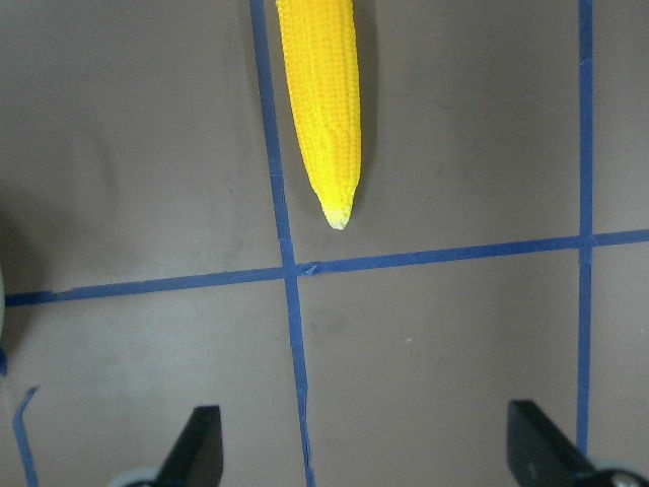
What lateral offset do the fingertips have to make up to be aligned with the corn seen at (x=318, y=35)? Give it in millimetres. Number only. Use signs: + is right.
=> -18
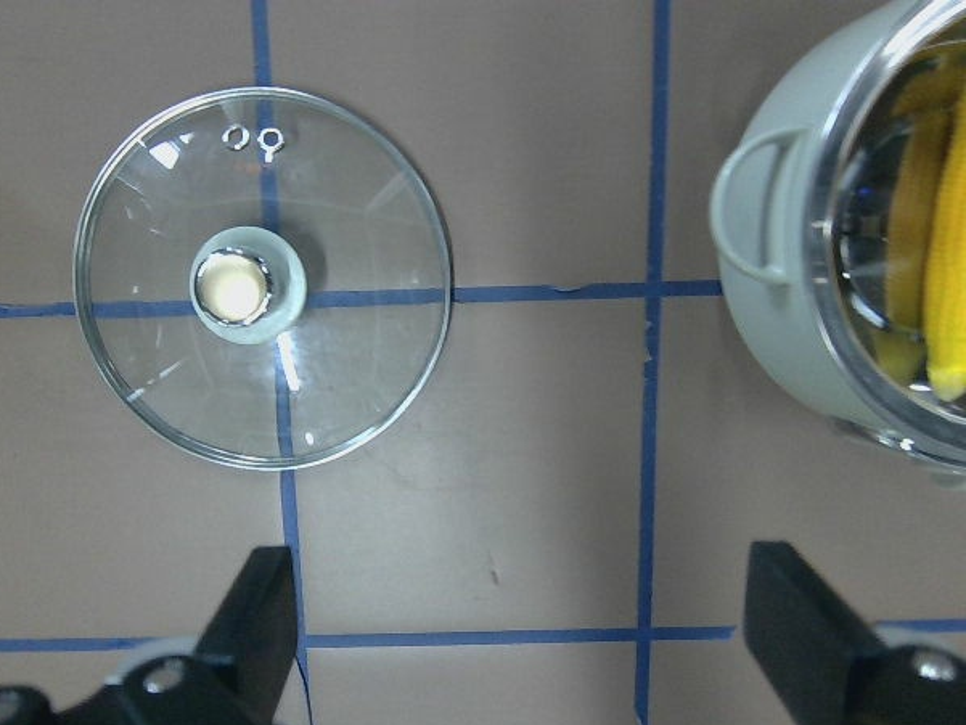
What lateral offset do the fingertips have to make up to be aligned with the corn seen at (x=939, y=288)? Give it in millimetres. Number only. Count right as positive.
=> 231
